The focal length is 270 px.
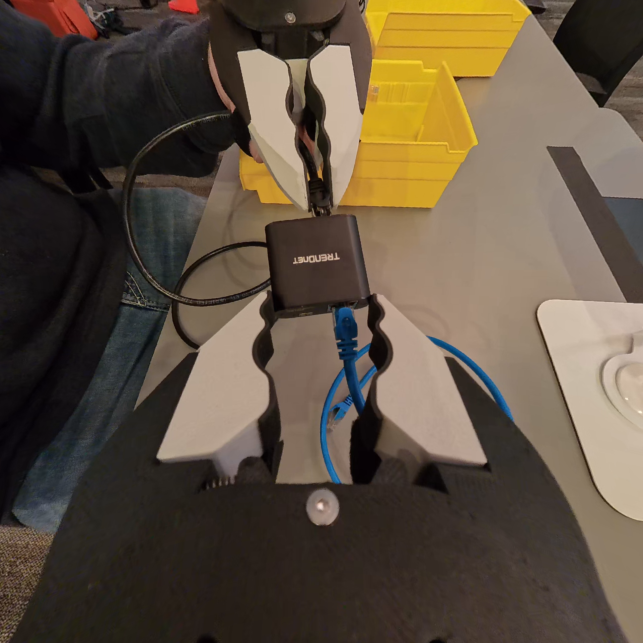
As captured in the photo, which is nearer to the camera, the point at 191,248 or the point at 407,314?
the point at 407,314

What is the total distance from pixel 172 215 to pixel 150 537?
1.518ft

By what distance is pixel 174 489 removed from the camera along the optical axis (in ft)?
0.181

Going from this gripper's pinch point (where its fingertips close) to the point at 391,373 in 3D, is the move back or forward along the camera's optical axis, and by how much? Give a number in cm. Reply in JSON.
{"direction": "back", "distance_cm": 6.9}

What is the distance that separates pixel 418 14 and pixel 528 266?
1.783 feet

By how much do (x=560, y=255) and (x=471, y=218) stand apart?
0.128 m

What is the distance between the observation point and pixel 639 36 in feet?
2.373

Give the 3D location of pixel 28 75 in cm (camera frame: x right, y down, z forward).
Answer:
(-27.7, -23.3, 25.5)

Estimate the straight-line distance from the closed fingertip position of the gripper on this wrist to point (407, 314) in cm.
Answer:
20.8

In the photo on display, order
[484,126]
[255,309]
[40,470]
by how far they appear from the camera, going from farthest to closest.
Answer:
[484,126] → [40,470] → [255,309]

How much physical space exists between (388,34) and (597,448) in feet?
2.521

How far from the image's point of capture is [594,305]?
33.5cm

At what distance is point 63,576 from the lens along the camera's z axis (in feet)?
0.145

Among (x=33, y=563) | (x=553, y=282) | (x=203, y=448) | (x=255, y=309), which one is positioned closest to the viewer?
(x=203, y=448)

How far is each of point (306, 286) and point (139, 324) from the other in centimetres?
29.8

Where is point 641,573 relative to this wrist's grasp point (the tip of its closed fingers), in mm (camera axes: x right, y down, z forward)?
(265, 224, 71)

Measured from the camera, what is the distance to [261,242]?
14.48 inches

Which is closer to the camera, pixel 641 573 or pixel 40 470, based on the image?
pixel 641 573

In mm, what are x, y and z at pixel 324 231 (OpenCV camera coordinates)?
(2, -50, 149)

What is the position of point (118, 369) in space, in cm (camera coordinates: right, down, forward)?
(-23.5, 5.5, 31.3)

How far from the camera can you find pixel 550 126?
1.701ft

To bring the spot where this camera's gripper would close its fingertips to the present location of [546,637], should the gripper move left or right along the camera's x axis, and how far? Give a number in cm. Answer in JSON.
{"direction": "right", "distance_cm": 3.0}

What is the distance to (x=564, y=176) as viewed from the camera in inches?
17.78

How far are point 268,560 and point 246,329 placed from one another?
73mm

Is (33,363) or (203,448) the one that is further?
(33,363)

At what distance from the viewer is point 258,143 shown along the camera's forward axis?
15.4cm

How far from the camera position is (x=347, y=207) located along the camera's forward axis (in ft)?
1.360
